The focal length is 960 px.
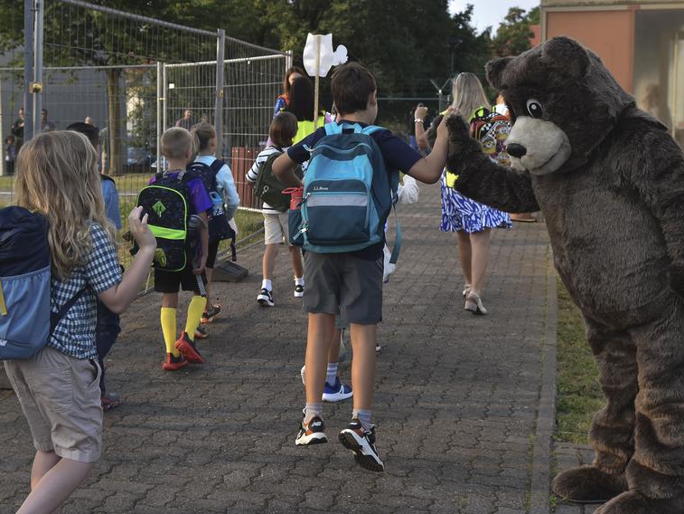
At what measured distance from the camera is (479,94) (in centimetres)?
815

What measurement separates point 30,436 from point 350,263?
201 cm

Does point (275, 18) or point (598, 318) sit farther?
point (275, 18)

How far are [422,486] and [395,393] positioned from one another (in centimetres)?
159

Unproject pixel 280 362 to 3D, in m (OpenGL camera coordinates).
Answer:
(-0.44, -0.76, -6.93)

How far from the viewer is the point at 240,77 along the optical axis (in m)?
12.6

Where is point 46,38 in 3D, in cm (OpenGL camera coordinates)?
(-239, 176, -775)

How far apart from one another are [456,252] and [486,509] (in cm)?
849

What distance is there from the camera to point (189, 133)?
22.3 feet

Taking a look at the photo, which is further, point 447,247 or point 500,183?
point 447,247

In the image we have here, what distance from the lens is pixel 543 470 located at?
4797 millimetres

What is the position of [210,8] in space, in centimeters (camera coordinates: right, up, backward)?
(-385, 729, -2824)

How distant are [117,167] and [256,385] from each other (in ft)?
12.0

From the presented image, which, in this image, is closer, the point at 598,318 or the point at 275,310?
the point at 598,318

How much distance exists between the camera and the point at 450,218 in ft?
28.7

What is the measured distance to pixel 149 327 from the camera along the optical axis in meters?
7.94

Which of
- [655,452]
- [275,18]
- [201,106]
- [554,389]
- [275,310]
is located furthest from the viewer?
[275,18]

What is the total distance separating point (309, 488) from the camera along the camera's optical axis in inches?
180

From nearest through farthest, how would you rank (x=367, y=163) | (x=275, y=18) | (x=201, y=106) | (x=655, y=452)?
(x=655, y=452)
(x=367, y=163)
(x=201, y=106)
(x=275, y=18)

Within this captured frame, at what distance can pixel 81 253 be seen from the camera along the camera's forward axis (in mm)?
3543

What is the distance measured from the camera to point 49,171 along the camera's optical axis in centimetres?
363

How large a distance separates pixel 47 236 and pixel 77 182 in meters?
0.26

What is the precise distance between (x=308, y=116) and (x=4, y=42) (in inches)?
227
